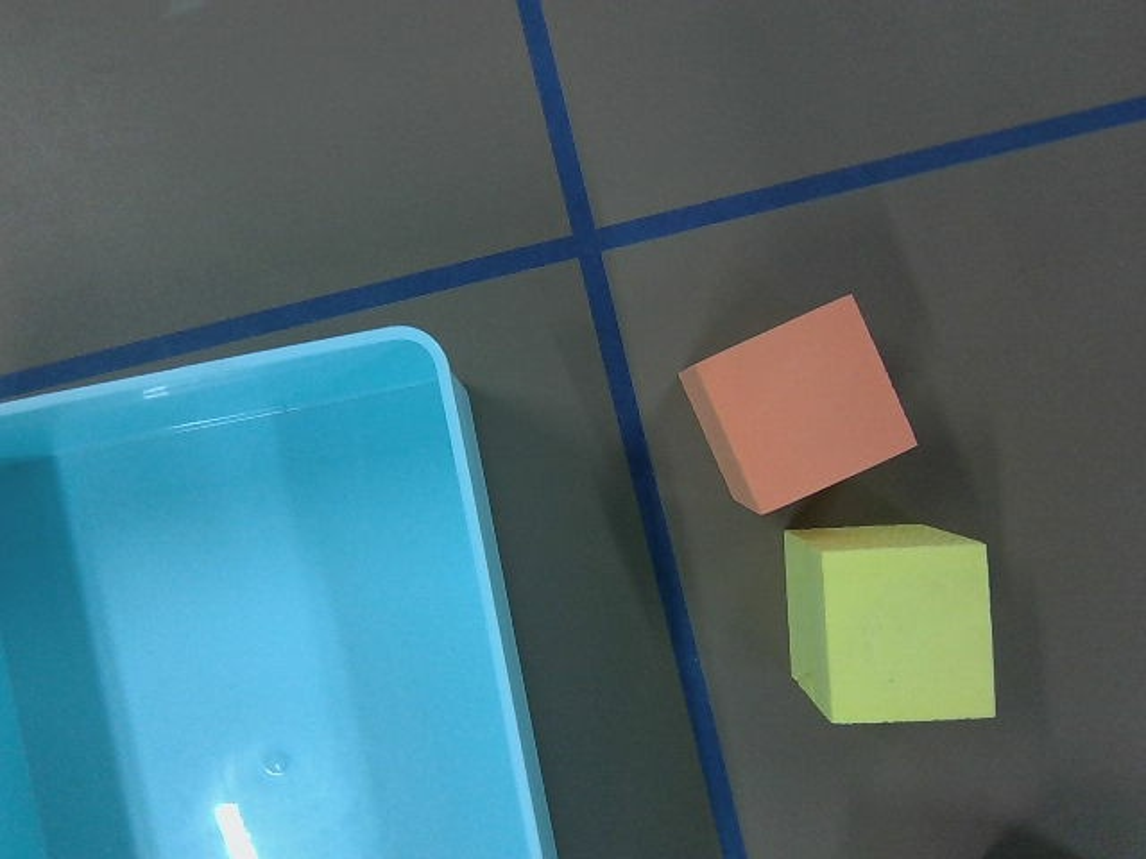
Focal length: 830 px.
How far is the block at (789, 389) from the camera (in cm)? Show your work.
Physical size ~ 6.1 cm
Endpoints: (764, 334), (832, 484)
Apparent size = sqrt((832 - 764)**2 + (484 - 334)**2) = 165 px
Depth = focal length * physical size / apparent size = 830 * 6.1 / 165 = 30.7 cm
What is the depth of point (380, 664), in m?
0.369
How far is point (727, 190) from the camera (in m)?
0.363
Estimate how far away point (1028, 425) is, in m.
0.363
